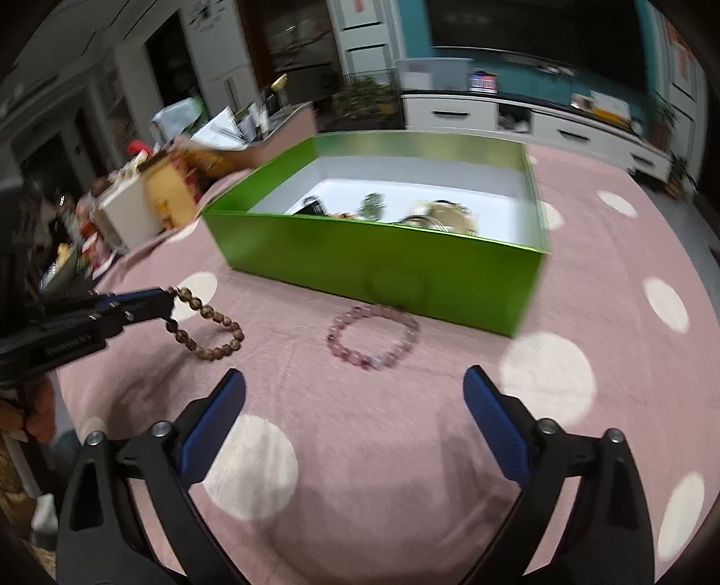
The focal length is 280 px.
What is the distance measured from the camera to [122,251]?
401 millimetres

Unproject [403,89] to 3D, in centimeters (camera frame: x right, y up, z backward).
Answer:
(30.3, 130.7, -141.5)

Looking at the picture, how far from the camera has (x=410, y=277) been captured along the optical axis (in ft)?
0.55

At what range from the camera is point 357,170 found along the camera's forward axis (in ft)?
1.15

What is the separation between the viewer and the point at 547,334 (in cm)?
16.0

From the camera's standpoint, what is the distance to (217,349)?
19.4 centimetres

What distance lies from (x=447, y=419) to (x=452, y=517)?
2.28 inches

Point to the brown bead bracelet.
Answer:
(207, 331)

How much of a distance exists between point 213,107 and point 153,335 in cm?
321.8

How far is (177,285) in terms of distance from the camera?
0.913 feet

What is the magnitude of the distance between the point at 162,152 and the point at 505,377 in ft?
1.68

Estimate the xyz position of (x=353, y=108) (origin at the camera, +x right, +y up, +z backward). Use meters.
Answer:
(-0.024, 1.328, -1.687)

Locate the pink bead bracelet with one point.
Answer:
(374,335)

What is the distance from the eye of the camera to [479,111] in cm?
132.7

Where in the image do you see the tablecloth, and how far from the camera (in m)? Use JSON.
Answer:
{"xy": [405, 450], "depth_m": 0.132}

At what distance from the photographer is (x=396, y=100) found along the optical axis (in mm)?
1595

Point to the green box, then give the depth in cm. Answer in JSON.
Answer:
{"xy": [383, 266], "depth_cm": 17.1}

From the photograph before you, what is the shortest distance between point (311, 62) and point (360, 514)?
13.468ft

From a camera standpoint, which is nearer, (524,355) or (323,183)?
(524,355)

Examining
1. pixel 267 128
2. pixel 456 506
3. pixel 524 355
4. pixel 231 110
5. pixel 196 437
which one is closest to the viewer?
pixel 196 437
